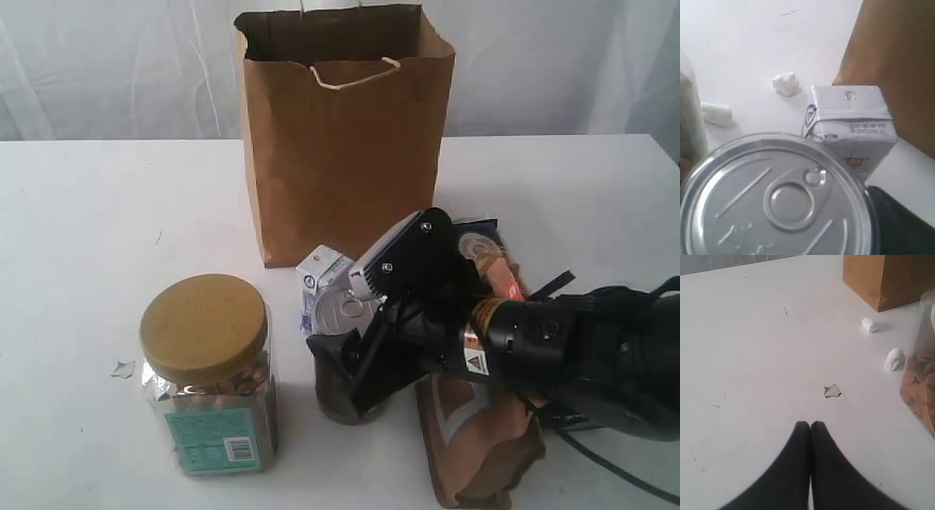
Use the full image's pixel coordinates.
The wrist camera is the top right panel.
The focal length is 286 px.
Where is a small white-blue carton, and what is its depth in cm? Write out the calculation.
Position in the image: (849, 125)
Edges: (811, 89), (889, 150)
Size in the image = sqrt((889 - 811)^2 + (150 - 89)^2) = 99 px
Real size ≈ 5.6 cm
Distance = focal length * real size / size in the image = 286 * 5.6 / 99 = 16.2 cm
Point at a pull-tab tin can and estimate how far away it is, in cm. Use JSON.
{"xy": [773, 210], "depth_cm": 9.1}
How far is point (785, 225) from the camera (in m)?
0.09
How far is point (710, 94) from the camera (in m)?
0.30
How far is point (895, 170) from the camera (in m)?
0.26
